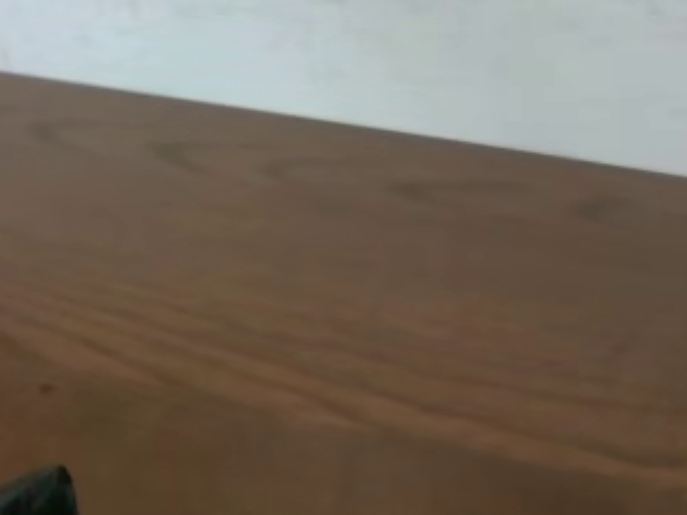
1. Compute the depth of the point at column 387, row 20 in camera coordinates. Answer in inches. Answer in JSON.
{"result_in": 23.1}
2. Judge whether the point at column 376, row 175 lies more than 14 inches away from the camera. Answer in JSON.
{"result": true}
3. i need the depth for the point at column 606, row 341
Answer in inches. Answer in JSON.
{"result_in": 15.3}
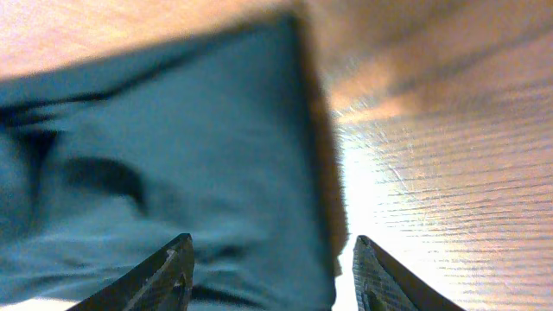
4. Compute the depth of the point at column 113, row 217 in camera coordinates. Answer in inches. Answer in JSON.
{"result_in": 8.8}
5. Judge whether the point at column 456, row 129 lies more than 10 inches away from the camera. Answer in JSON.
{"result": false}
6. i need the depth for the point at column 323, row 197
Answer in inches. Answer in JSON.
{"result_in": 6.8}
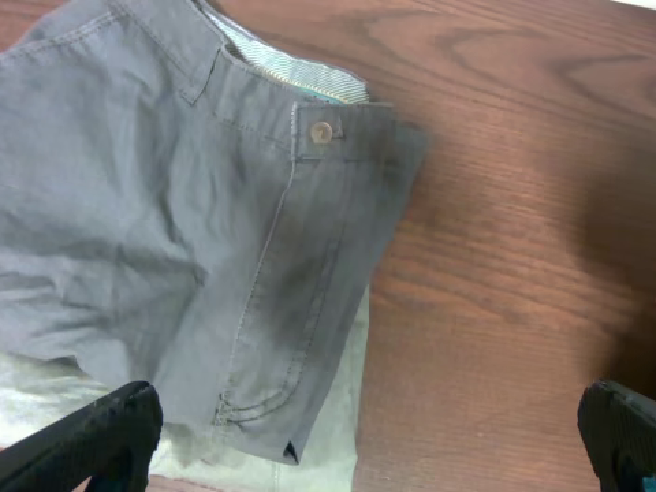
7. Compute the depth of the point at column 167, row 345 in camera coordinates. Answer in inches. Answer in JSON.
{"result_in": 11.2}
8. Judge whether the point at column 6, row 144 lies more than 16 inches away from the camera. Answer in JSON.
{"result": false}
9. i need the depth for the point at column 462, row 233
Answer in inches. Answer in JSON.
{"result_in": 13.8}
